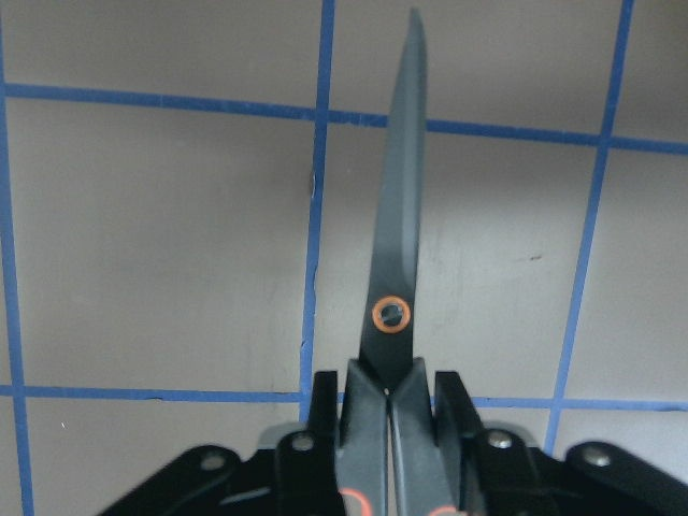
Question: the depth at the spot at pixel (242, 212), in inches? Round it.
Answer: 16 in or so.

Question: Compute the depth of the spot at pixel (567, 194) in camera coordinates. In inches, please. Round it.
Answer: Roughly 17 in.

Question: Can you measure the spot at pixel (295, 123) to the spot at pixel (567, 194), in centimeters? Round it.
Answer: It's about 23 cm.

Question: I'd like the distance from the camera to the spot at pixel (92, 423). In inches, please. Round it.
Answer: Estimated at 17 in.

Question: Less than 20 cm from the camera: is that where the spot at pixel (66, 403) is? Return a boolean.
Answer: False

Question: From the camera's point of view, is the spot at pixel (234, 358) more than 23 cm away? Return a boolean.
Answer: True

